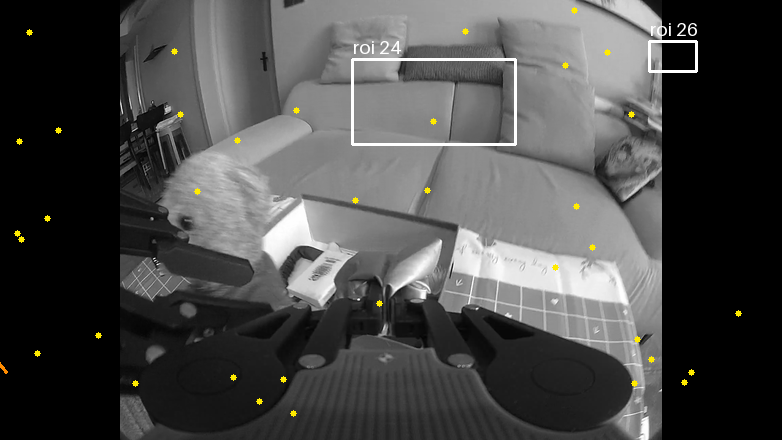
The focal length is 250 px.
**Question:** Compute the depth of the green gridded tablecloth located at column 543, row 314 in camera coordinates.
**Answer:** Around 35.3 cm.

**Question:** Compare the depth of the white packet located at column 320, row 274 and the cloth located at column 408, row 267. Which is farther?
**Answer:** The white packet is farther.

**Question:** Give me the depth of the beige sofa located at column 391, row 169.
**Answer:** Maybe 77.9 cm.

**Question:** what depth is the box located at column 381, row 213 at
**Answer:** About 41.1 cm.

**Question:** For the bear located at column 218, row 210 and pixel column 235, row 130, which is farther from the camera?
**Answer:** It's pixel column 235, row 130.

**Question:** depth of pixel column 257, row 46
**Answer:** I'd estimate 206.3 cm.

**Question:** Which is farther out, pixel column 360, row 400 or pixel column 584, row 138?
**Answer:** The farther one is pixel column 584, row 138.

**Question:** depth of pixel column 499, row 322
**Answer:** I'd say 8.3 cm.

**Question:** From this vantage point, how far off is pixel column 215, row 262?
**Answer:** 11.5 cm, roughly.

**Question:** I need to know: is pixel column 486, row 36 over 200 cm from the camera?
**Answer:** Nope

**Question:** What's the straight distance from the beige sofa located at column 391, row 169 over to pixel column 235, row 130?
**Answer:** Looks like 235.1 cm.

